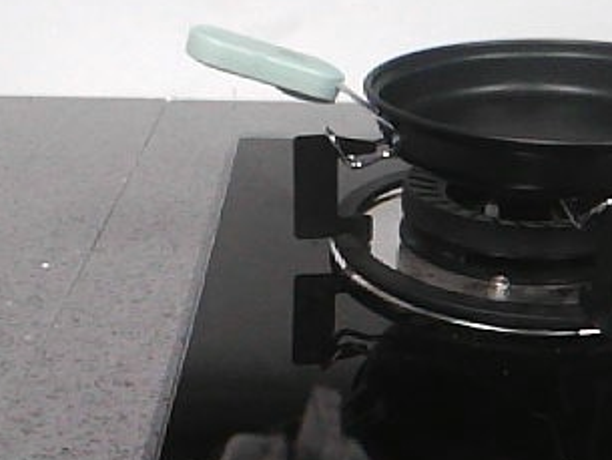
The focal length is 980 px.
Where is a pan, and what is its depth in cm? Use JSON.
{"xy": [518, 117], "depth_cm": 48.9}
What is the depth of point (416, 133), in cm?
39.0
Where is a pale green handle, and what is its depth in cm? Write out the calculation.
Pixel: (299, 75)
Edges: (189, 39), (340, 87)
Span in pixels = √((340 - 189)² + (87 - 39)²) = 158 px
Real span ≈ 6.2 cm
Depth = focal length × real span / span in pixels = 980 × 6.2 / 158 = 38.5 cm
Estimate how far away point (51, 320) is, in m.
0.422
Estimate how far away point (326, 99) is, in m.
0.398
